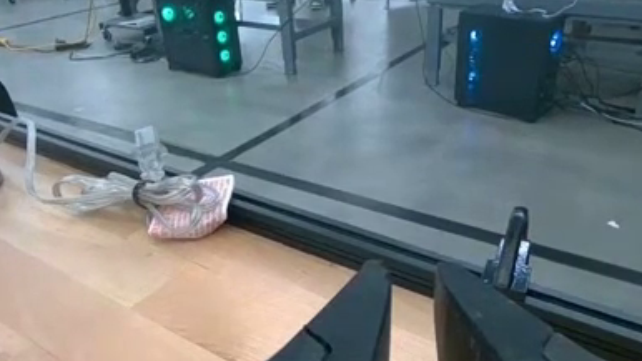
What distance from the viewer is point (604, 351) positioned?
278 mm

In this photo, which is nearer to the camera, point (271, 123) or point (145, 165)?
point (145, 165)

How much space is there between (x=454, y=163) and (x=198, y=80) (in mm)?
1631

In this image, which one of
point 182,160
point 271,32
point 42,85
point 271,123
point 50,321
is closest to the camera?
point 50,321

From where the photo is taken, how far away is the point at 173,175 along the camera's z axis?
45.3 cm

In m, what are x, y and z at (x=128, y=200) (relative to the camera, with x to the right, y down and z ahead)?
(-0.148, 0.016, 0.433)

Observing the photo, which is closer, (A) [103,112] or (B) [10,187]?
(B) [10,187]

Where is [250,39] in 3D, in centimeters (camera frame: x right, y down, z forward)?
(-47.3, -96.1, 380.5)

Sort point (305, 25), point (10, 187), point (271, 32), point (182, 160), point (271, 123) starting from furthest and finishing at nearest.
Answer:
point (271, 32) > point (305, 25) > point (271, 123) > point (182, 160) > point (10, 187)

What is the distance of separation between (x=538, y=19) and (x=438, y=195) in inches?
38.70

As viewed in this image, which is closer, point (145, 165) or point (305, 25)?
point (145, 165)

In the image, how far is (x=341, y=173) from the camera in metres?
2.033

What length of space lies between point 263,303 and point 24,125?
0.350 meters

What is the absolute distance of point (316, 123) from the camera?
2.459 m

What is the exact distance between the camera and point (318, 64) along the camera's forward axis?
3.206 m

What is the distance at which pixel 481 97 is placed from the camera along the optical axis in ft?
8.299

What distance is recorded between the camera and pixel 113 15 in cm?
406.8

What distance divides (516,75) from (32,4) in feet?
13.923

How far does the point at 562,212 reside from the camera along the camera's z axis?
1.712 m

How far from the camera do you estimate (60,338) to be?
324 millimetres

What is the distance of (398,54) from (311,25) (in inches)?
25.22

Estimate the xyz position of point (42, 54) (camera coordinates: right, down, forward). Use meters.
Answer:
(-1.771, -0.802, 3.636)

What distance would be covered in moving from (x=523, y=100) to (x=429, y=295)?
2265 mm
